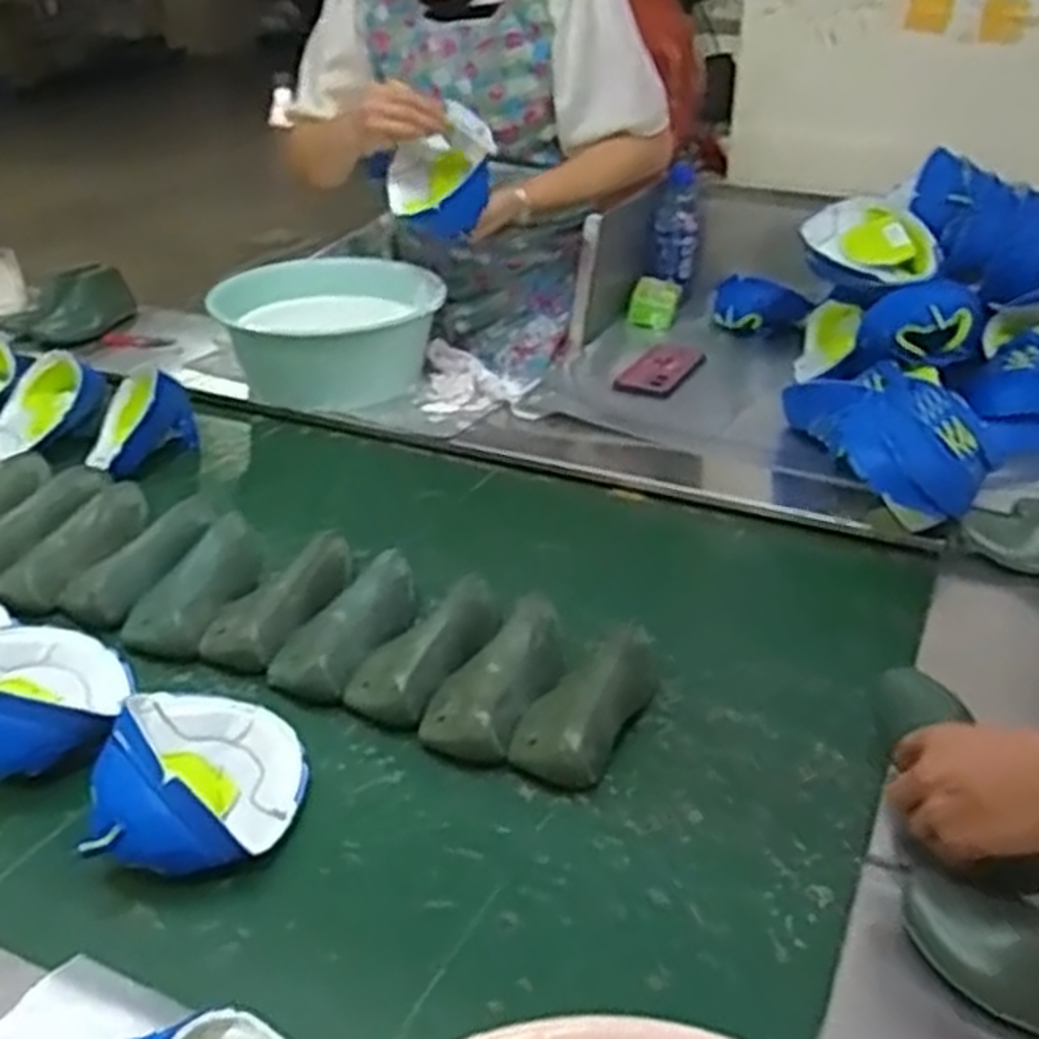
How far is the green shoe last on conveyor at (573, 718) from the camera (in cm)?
89.6
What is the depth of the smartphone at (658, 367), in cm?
149.6
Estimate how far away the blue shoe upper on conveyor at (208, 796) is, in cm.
79.5
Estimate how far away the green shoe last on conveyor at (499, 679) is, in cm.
91.8
